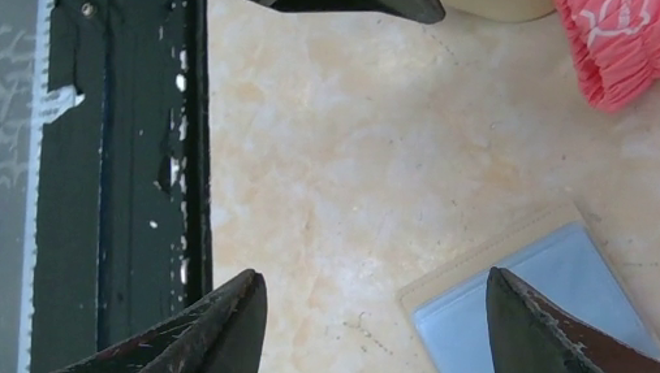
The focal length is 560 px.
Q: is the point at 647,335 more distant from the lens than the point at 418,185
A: no
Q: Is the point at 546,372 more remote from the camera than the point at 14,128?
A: no
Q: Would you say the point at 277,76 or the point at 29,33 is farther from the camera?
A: the point at 29,33
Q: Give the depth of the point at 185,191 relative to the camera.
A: approximately 36.7 cm
